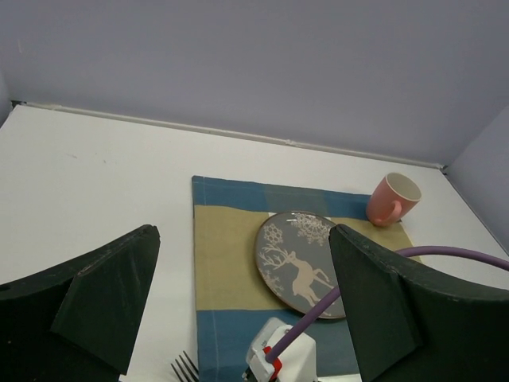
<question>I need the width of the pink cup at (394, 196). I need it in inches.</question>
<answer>Best guess: 3.0 inches.</answer>
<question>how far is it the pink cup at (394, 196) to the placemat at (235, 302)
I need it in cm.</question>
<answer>About 36.5 centimetres, straight-line.</answer>
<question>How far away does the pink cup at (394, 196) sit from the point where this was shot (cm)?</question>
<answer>The pink cup at (394, 196) sits about 59.8 centimetres away.</answer>
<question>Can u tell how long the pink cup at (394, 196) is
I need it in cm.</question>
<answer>Looks like 11.8 centimetres.</answer>
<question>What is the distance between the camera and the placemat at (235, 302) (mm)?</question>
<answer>449 millimetres from the camera.</answer>
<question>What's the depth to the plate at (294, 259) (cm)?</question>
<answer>Estimated at 53.3 centimetres.</answer>
